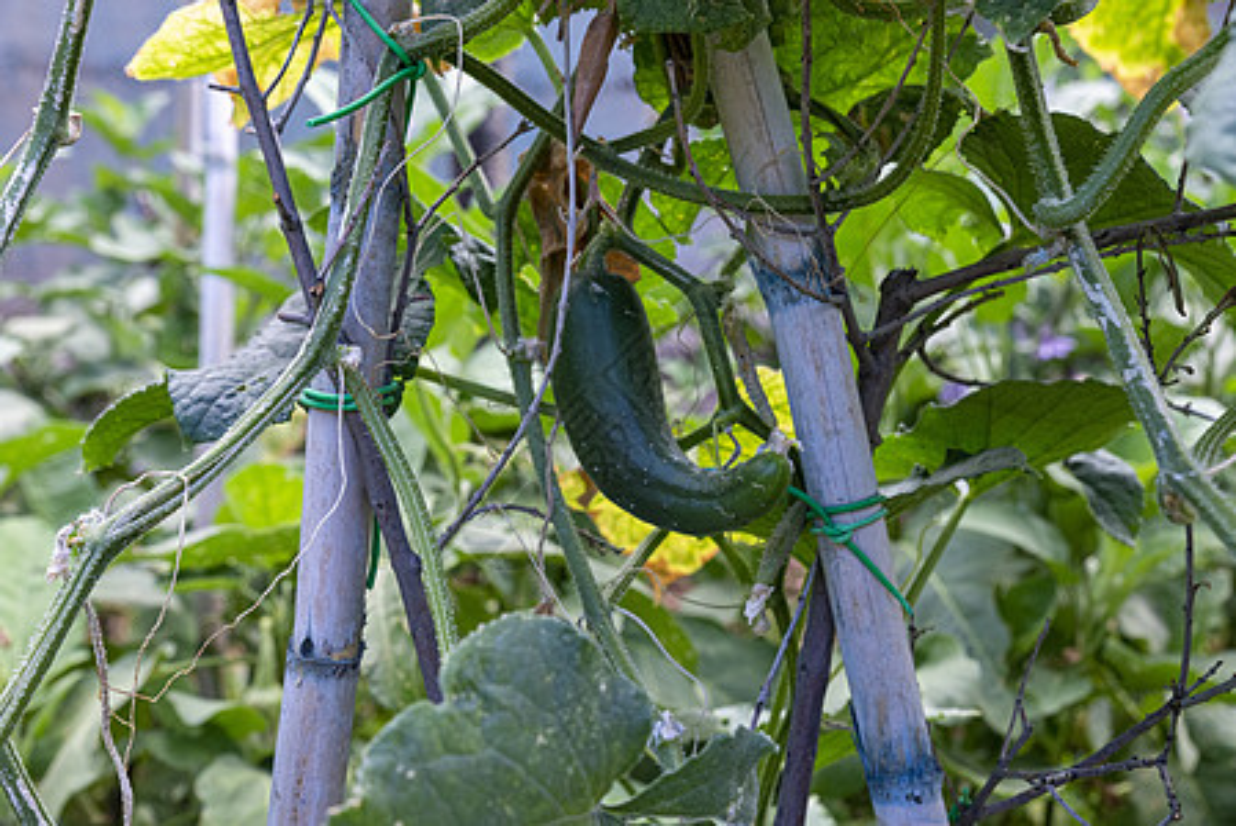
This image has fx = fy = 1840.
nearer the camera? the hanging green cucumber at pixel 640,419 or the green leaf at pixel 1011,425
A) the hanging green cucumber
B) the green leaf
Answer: A)
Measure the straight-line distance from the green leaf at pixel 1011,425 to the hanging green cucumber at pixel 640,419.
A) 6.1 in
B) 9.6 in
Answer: B)
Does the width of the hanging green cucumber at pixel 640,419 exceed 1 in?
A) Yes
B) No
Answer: A)
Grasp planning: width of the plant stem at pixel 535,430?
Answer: 0.3 in
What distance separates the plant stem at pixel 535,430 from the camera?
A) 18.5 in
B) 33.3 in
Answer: B)
